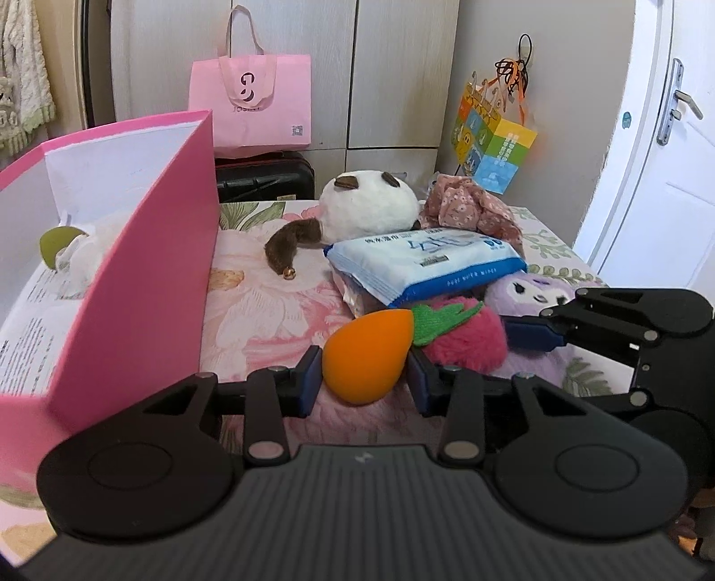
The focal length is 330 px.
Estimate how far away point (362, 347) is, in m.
0.143
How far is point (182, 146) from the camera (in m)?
0.158
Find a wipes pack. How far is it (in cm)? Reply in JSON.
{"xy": [415, 265], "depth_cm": 17.9}
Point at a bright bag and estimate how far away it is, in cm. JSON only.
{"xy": [257, 95], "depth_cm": 69.6}
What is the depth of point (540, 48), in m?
0.574
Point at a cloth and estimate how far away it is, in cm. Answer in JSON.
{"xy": [458, 202], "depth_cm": 24.4}
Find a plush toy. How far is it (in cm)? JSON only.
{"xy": [368, 202], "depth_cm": 24.6}
